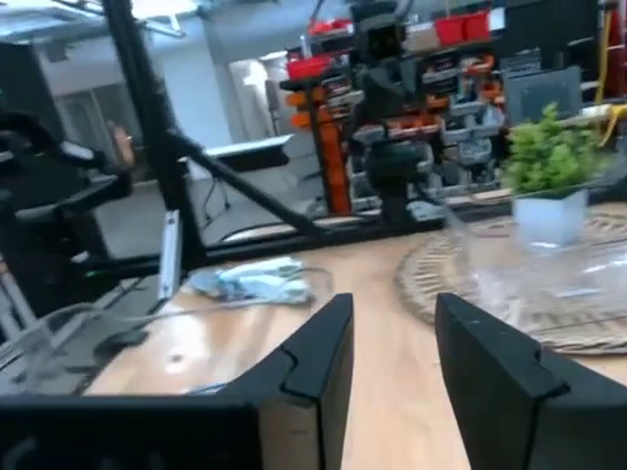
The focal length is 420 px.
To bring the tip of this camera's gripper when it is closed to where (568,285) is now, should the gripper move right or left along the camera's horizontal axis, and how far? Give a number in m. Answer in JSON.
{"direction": "right", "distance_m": 0.255}

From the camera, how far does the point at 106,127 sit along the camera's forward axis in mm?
4291

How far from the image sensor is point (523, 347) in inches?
2.79

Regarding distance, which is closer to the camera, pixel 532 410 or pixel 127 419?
pixel 127 419

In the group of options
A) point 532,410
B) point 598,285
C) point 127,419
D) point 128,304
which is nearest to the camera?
point 127,419

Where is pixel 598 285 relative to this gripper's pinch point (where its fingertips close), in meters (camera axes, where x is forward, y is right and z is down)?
(0.308, 0.279, 0.034)

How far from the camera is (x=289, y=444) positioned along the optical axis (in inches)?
1.69

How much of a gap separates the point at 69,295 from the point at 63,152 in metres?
0.280

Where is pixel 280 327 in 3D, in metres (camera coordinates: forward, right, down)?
(0.537, -0.040, 0.115)

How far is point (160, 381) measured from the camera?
46.8cm

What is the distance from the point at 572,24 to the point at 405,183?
3.176m

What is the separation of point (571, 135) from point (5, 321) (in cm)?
304.0

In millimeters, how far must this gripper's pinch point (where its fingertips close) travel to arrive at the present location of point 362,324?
394

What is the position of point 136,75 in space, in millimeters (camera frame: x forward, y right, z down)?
(707, -281, -257)

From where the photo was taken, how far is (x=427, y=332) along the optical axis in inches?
17.37

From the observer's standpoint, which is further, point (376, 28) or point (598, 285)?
point (376, 28)

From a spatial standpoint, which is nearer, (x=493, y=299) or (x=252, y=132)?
(x=493, y=299)

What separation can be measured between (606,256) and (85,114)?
4706 millimetres

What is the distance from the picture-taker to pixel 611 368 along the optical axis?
0.317 metres

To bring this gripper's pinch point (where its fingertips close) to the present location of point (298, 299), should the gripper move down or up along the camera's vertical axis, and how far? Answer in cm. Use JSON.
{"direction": "down", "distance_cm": 6.8}

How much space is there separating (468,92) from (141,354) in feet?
7.322

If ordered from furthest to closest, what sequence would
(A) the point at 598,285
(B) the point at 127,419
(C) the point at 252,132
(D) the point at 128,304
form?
(C) the point at 252,132
(D) the point at 128,304
(A) the point at 598,285
(B) the point at 127,419

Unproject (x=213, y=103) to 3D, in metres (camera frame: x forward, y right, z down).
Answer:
(4.653, -1.055, -1.406)

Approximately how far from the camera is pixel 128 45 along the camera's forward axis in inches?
27.30

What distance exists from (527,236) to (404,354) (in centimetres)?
27.5

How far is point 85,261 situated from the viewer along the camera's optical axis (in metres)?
0.895

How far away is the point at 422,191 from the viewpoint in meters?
0.723
